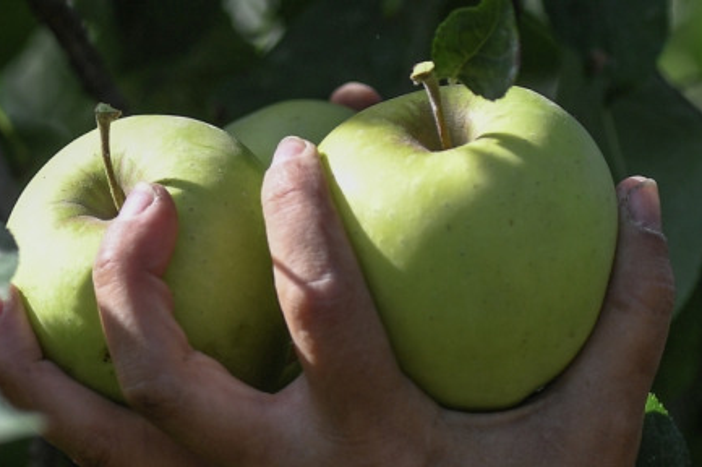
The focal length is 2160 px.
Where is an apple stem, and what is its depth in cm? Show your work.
Position in the image: (109, 167)
Edge pixels: (102, 102), (117, 209)
Apparent span = sqrt((117 - 102)^2 + (209 - 102)^2) = 108 px
True span: about 2.4 cm
Distance = focal length * true span / apparent span = 2160 * 2.4 / 108 = 48.0 cm
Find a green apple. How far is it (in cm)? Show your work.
Position in the image: (479, 239)
Edge pixels: (423, 93), (534, 391)
Apparent span = sqrt((534 - 423)^2 + (391 - 93)^2) = 318 px
True span: about 7.1 cm
Distance = focal length * true span / apparent span = 2160 * 7.1 / 318 = 48.2 cm
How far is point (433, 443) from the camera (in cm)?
48.6
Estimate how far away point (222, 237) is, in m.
0.489
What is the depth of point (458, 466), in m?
0.490
